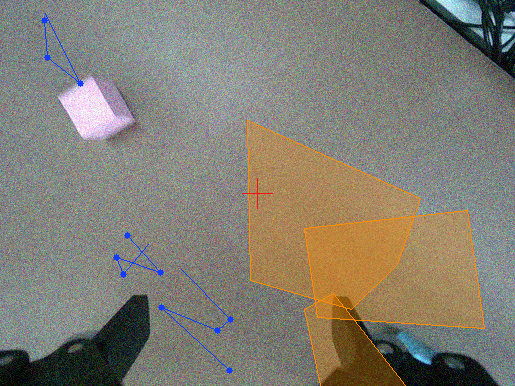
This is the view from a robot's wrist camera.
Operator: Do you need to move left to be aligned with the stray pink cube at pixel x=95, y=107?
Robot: Yes
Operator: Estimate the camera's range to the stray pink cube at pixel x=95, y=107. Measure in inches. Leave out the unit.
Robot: 17.1
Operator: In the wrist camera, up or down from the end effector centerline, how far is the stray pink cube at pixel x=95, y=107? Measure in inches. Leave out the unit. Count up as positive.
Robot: 6.4
